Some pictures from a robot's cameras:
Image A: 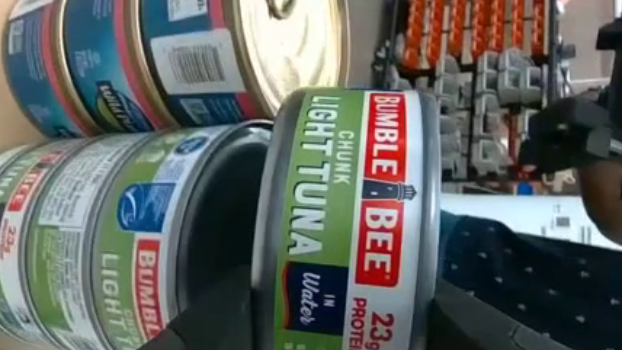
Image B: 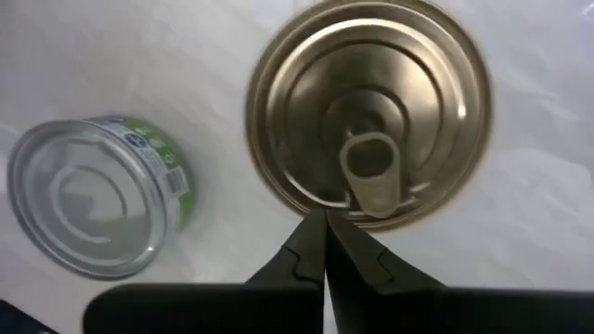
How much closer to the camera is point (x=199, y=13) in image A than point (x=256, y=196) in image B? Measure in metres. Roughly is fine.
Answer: 0.03 meters
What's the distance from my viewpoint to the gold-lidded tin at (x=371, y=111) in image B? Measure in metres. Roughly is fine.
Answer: About 0.11 meters
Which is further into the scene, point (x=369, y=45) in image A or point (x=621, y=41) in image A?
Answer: Point (x=369, y=45) in image A
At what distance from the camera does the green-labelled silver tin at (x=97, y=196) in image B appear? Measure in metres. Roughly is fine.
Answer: About 0.15 meters
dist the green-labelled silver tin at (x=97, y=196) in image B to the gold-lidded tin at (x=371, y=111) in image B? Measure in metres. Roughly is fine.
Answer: About 0.14 meters
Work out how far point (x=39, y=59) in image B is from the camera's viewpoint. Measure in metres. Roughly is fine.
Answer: About 0.17 meters
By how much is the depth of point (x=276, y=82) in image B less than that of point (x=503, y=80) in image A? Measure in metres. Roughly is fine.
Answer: 3.15 meters
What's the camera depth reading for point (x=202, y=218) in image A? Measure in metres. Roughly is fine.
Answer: About 0.12 meters
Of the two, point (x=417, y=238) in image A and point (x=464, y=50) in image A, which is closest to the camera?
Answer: Point (x=417, y=238) in image A
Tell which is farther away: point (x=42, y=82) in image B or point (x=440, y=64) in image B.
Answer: Point (x=42, y=82) in image B
